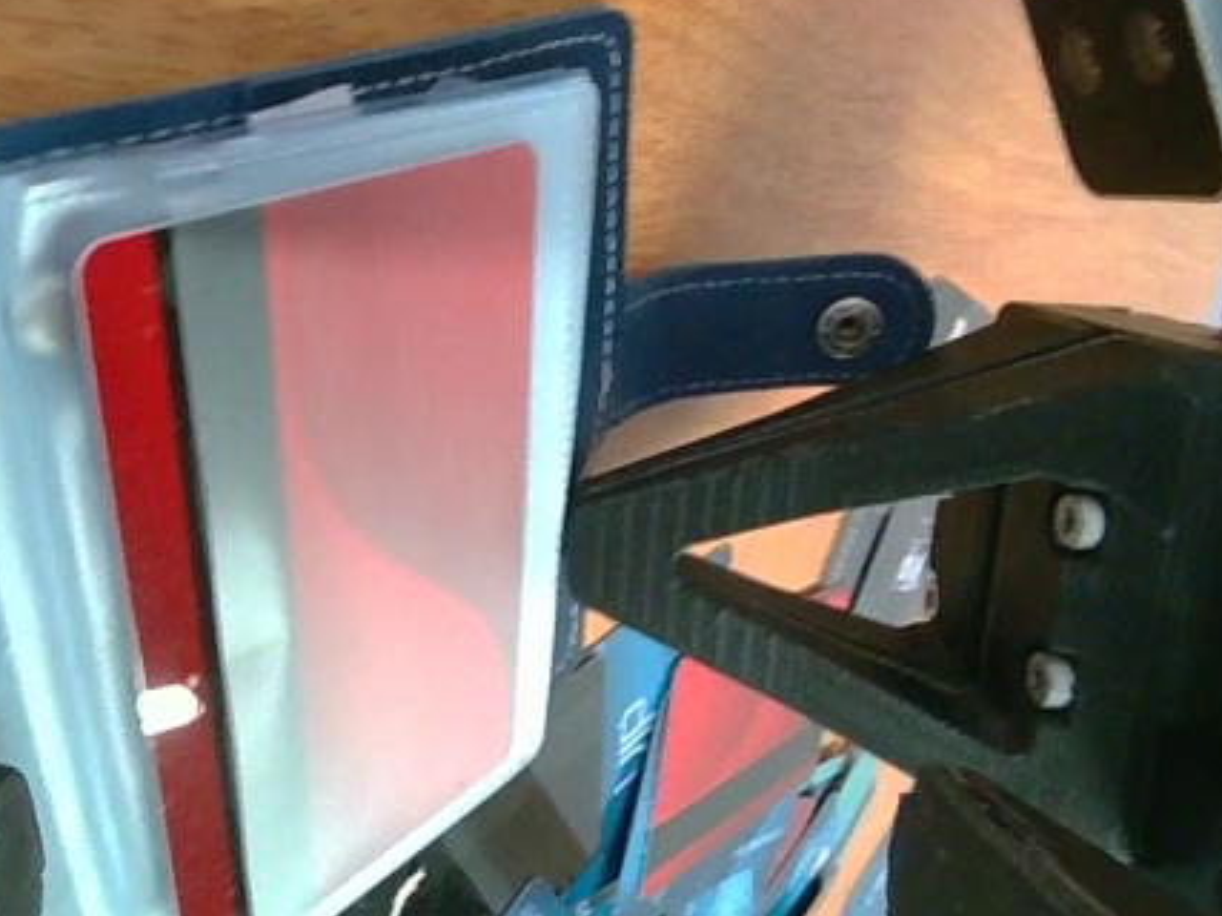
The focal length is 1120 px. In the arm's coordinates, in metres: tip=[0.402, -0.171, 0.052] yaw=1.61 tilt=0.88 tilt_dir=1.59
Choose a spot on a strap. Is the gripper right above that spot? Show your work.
Strap: pixel (802, 322)
Where the gripper would land: (244, 683)
Gap right in the image ≈ 0.096 m
Gap up in the image ≈ 0.013 m
Image right, in the arm's axes = (cos(yaw), sin(yaw)) = (cos(1.61), sin(1.61)) = (-0.039, 0.999)
Image up, in the arm's axes = (-sin(yaw), cos(yaw)) = (-0.999, -0.039)
Move = gap right * image right + gap up * image up = 0.096 * (-0.039, 0.999) + 0.013 * (-0.999, -0.039) = (-0.017, 0.095) m
Target = tip + move = (0.402, -0.171) + (-0.017, 0.095) = (0.385, -0.076) m
Length of the move = sqrt((-0.017)^2 + 0.095^2) = 0.097 m
Lined up (within 0.02 m)? 0.097 >= 0.02, so no
